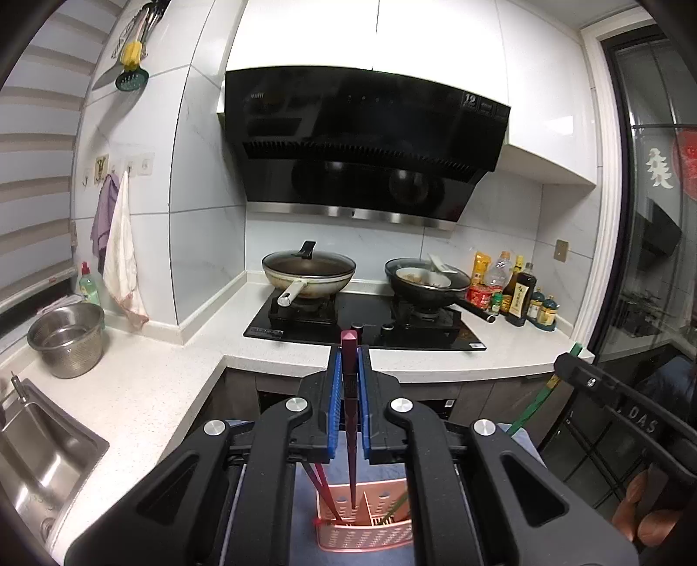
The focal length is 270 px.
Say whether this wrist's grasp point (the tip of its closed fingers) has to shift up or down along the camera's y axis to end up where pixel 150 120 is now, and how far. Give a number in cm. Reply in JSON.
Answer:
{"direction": "up", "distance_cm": 45.2}

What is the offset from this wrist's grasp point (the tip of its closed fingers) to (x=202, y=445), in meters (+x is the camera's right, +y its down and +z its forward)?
(-0.038, 0.007, -0.078)

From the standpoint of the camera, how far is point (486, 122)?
2.108ft

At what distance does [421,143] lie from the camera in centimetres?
71.8

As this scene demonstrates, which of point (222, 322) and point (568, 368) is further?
point (222, 322)

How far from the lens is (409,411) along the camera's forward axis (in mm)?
71

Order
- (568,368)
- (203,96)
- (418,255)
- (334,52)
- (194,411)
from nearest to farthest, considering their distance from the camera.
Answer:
1. (568,368)
2. (194,411)
3. (203,96)
4. (334,52)
5. (418,255)

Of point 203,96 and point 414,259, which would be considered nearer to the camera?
point 203,96

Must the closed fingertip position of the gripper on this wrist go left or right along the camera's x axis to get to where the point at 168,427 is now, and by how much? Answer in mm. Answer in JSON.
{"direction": "left", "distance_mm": 335}

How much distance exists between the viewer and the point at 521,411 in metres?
0.76

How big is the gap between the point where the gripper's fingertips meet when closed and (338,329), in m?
0.71

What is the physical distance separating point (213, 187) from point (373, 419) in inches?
34.49

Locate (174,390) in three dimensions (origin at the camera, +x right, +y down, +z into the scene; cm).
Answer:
(-38.1, 23.5, 45.8)

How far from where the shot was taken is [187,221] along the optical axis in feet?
2.04

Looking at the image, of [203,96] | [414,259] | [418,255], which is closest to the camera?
[203,96]

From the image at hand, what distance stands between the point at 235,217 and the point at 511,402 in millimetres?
1251

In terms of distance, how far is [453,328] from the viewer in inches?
34.38

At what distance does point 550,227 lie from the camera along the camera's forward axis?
1.04 meters

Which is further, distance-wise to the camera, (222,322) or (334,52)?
(222,322)

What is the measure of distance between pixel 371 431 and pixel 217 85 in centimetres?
92.1

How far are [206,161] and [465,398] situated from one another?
1.07 meters

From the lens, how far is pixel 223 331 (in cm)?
73.2

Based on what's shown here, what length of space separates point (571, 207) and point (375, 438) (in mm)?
1356

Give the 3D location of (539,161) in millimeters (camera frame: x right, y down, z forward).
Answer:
(702, -447, 730)

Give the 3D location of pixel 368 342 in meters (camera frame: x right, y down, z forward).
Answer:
(0.058, 0.176, 0.770)

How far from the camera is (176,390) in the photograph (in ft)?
1.51

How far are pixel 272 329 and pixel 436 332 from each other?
1.739 feet
